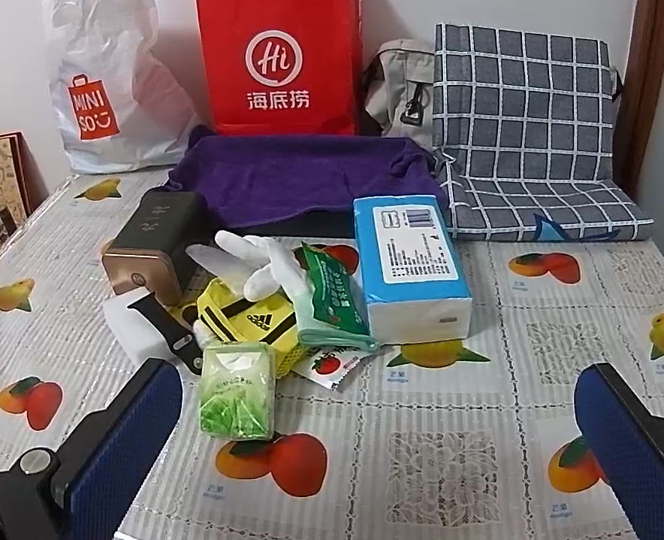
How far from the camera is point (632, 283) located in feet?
1.431

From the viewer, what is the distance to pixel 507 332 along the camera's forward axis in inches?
16.08

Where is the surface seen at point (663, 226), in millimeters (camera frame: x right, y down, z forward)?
(557, -63, 636)

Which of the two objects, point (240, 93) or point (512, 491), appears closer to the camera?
point (512, 491)

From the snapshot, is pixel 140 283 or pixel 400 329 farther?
pixel 140 283

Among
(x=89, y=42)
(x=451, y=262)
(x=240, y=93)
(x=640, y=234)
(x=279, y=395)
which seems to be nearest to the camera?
(x=279, y=395)

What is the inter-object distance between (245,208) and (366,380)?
0.256 m

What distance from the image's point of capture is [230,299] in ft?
1.350

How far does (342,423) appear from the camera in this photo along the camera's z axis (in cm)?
34.9

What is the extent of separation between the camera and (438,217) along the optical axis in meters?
0.453

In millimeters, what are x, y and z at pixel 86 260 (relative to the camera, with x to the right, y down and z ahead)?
(-311, -6, 528)

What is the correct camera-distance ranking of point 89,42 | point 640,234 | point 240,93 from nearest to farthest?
point 640,234 < point 89,42 < point 240,93

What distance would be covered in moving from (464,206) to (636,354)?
0.259 meters

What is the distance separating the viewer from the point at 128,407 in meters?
0.088

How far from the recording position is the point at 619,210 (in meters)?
0.499

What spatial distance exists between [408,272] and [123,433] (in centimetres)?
32.9

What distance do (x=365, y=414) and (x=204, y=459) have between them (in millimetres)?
131

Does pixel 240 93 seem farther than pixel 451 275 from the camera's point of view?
Yes

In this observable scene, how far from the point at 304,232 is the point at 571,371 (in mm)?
324

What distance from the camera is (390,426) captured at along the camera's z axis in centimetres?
34.3

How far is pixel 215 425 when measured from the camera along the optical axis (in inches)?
13.04

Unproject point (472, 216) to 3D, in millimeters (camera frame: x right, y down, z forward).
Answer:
(161, -60, 512)

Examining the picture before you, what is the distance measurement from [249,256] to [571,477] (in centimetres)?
34.1
